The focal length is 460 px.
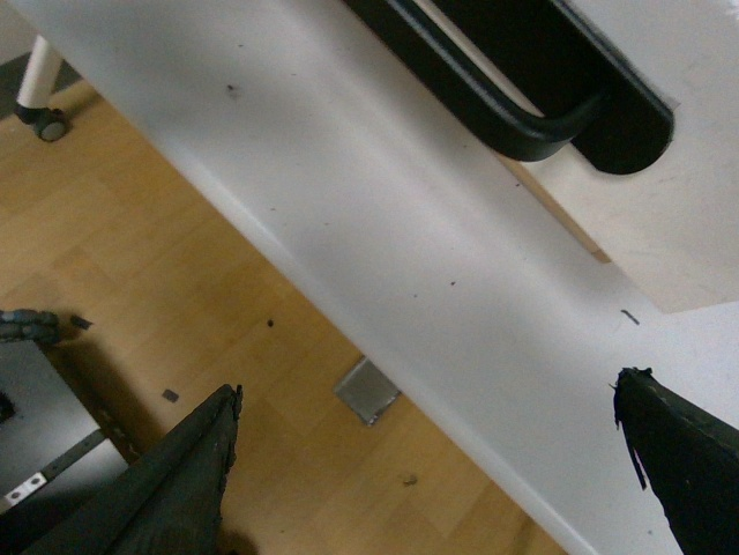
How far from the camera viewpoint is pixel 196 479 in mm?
80

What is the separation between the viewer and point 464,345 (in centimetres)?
27.6

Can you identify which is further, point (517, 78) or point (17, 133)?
point (17, 133)

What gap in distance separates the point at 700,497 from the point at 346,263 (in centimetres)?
21.2

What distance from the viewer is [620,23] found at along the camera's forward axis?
4.41 inches

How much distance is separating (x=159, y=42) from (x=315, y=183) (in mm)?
128

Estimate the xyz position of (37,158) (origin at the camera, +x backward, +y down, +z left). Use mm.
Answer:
(-963, -262, 704)

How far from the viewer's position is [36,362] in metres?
0.764

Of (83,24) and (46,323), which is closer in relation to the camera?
(83,24)

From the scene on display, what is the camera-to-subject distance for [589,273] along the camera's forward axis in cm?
30.9

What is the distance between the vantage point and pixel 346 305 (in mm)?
265

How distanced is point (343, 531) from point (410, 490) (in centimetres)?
15.9

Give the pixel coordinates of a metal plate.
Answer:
[367,392]

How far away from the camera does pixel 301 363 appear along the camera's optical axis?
3.236 feet

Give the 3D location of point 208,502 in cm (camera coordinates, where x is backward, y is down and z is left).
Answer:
(-8.5, 4.1, 3.0)

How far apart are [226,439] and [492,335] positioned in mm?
215

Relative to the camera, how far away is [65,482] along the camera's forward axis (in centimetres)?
72.6

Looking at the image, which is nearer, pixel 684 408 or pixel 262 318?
pixel 684 408
